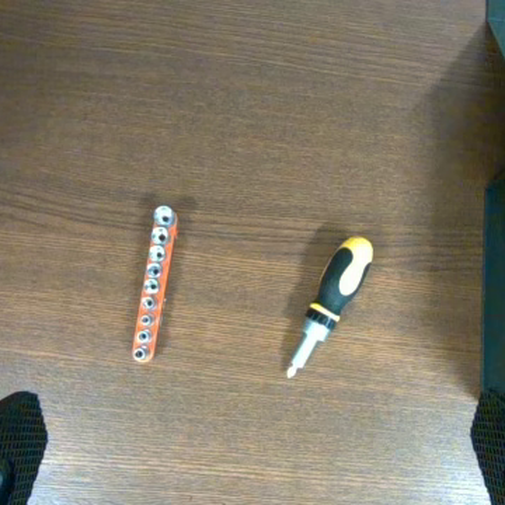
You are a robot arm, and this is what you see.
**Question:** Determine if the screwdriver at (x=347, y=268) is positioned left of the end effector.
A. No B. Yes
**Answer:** A. No

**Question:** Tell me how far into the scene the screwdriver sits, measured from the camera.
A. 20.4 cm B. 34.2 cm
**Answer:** B. 34.2 cm

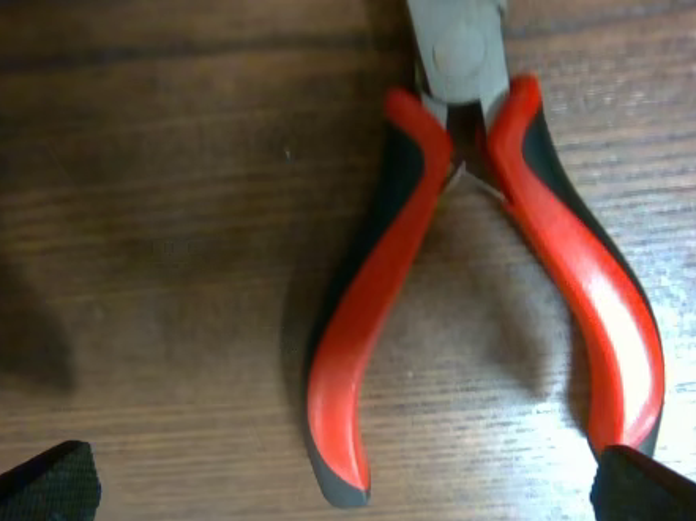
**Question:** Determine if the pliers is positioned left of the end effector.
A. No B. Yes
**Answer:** A. No

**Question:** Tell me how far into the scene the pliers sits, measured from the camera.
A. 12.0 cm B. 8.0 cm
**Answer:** B. 8.0 cm

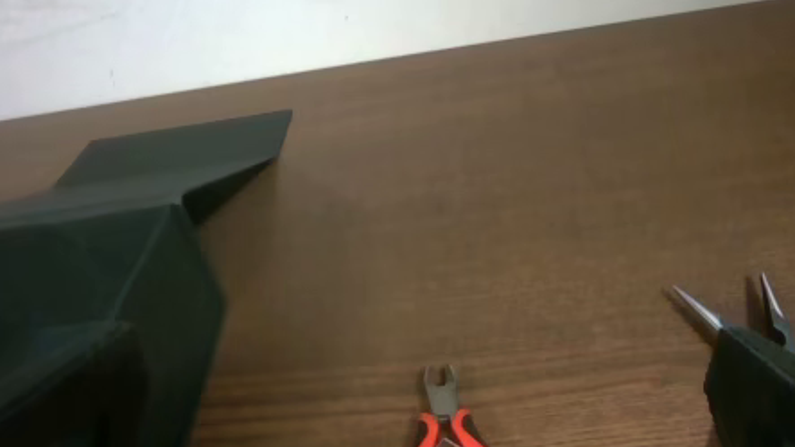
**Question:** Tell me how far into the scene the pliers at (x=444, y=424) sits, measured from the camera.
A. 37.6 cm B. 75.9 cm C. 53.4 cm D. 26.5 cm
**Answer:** D. 26.5 cm

